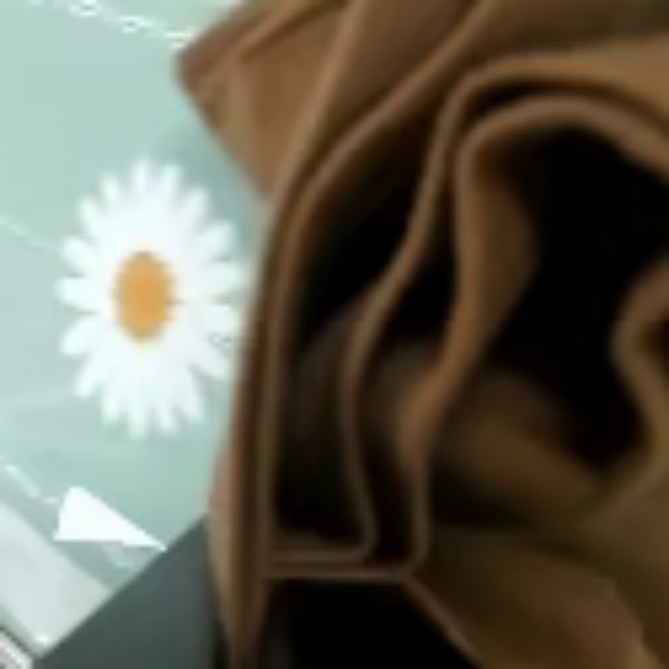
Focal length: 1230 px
Query: distance camera the point at (195, 195)
[millimetres] No need to be exact.
Result: About 534 millimetres from the camera.
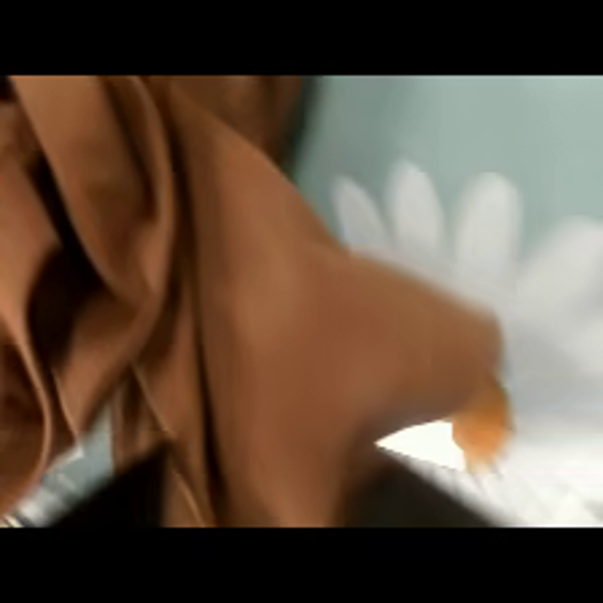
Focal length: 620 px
Query: distance camera the point at (539, 224)
[millimetres] No need to be exact.
Result: About 132 millimetres from the camera.
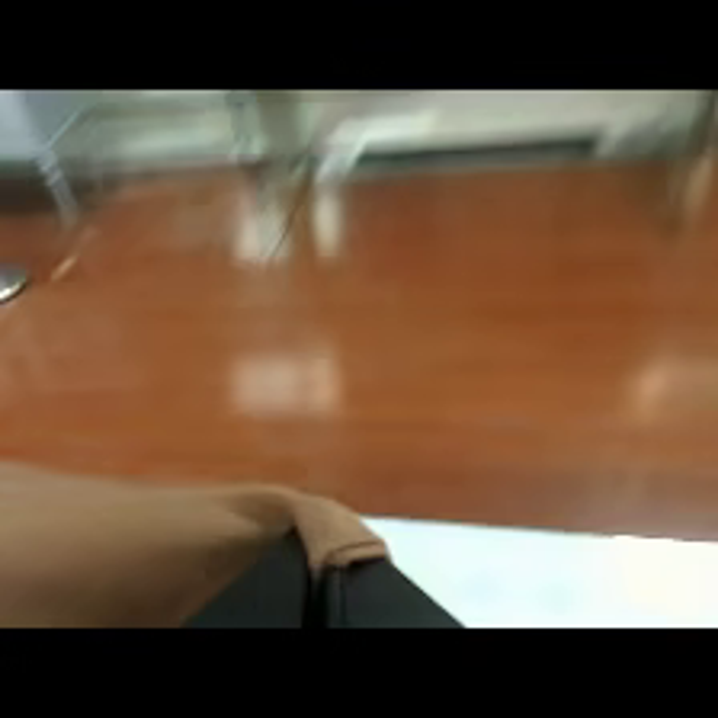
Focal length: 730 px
Query: distance camera the point at (261, 466)
[millimetres] No need to be exact.
Result: About 1032 millimetres from the camera.
